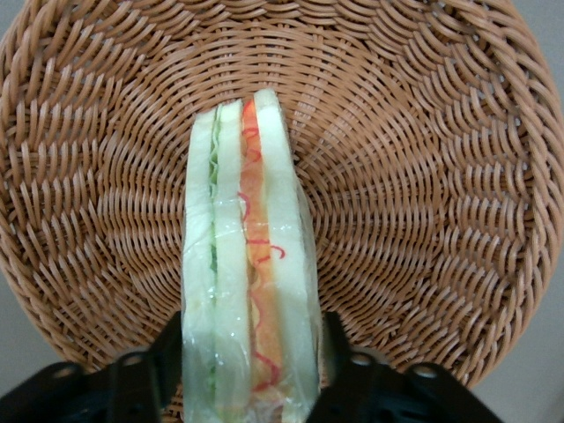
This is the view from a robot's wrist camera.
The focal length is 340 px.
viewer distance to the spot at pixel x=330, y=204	21 cm
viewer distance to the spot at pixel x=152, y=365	11 cm
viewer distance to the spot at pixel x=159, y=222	22 cm
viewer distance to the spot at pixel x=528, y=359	25 cm
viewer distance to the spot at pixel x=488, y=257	18 cm
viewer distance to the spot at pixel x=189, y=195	15 cm
